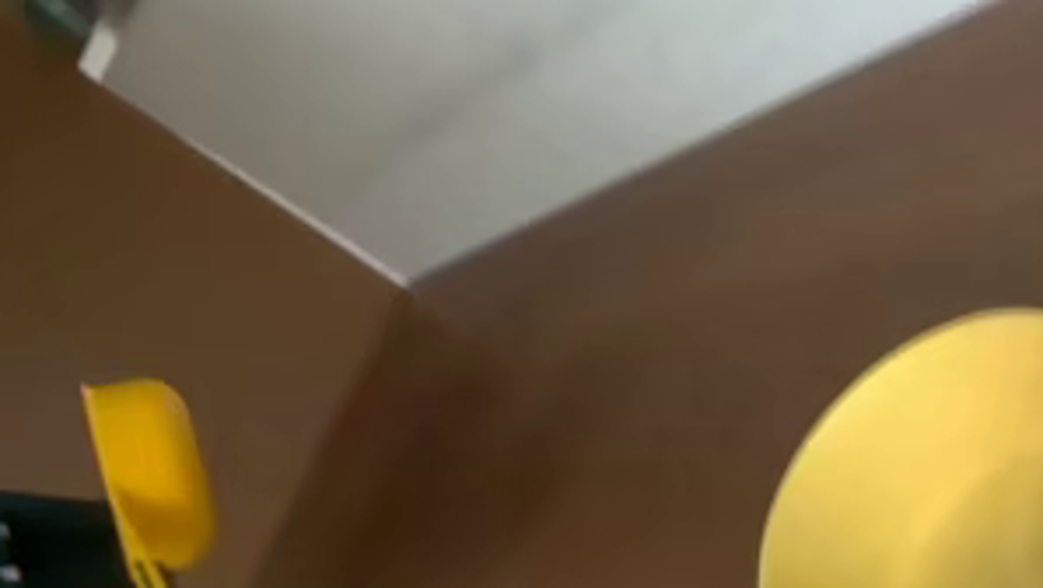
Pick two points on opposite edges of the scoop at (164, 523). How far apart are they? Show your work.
Actual span: about 2.9 cm
Opposite edges: (115, 537), (210, 511)
Span in the image = sqrt((210 - 115)^2 + (537 - 511)^2) = 98 px
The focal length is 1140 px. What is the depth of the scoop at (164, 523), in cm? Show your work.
Distance from the camera = focal length * actual span / span in the image = 1140 * 2.9 / 98 = 33.7 cm
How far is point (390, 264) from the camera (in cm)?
113.7
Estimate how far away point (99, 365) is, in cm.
101.2
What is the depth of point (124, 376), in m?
1.019
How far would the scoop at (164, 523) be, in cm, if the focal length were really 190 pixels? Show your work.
Distance from the camera = focal length * actual span / span in the image = 190 * 2.9 / 98 = 5.6 cm
